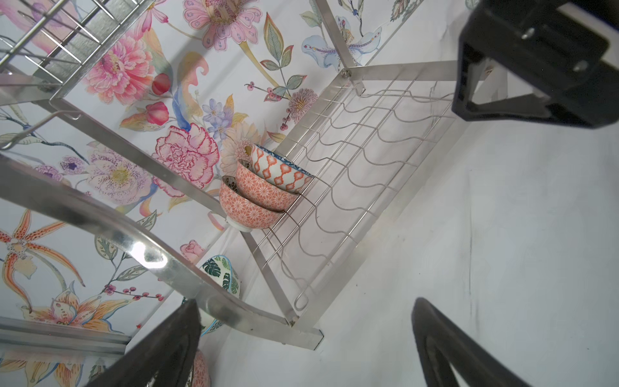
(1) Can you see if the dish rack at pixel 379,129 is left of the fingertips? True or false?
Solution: False
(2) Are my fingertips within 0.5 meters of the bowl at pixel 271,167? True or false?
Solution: True
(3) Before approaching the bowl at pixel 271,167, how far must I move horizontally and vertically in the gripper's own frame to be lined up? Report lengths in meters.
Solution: Move 0.051 meters left and 0.030 meters down.
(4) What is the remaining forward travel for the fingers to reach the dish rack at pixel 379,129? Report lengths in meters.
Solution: 0.332 meters ahead.
